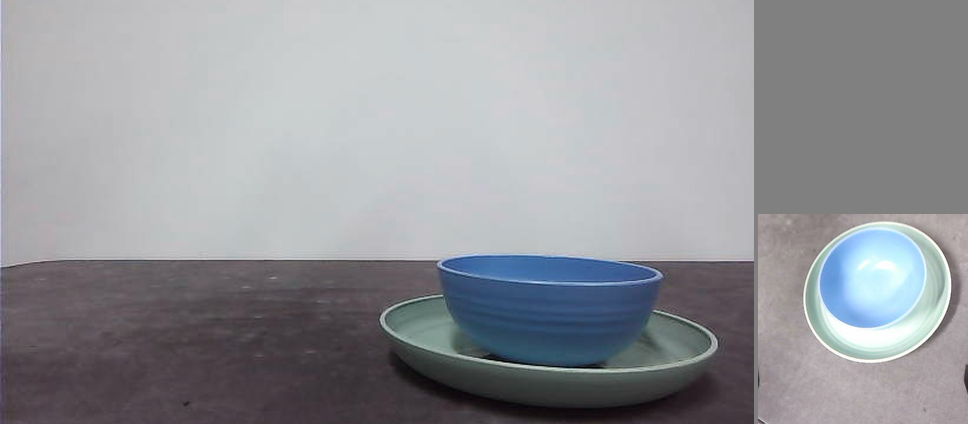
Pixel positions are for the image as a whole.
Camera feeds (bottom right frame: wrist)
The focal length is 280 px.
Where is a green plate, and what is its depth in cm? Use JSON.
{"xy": [863, 345], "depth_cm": 37.7}
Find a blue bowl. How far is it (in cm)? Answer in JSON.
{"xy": [873, 277], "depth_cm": 40.5}
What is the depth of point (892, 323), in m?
0.320
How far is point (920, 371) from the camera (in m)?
0.348
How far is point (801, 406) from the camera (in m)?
0.374
